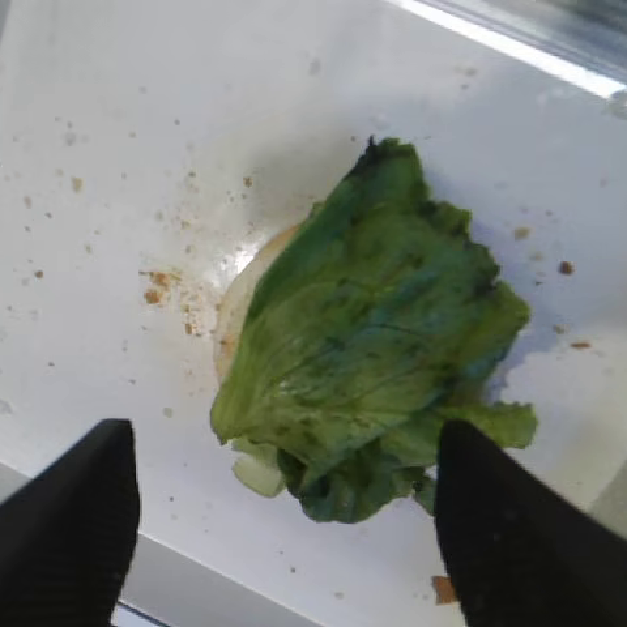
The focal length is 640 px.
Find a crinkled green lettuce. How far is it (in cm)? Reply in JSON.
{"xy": [382, 320], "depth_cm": 16.4}
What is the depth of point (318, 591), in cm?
23.6
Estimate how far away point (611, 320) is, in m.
0.191
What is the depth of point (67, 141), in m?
0.204
